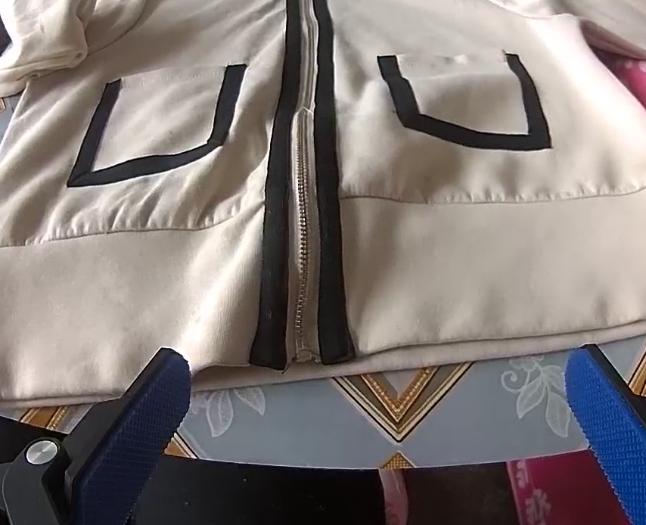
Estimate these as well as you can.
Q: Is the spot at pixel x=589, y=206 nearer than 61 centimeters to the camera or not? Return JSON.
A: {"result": true}
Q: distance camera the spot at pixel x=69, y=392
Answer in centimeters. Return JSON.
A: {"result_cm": 19.5}
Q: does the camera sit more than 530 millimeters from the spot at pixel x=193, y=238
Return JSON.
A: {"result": false}
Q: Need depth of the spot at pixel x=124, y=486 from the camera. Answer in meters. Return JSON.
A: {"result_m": 0.079}
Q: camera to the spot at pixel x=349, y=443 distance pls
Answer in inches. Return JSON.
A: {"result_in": 7.5}
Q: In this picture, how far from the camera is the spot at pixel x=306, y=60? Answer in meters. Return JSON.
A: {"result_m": 0.328}
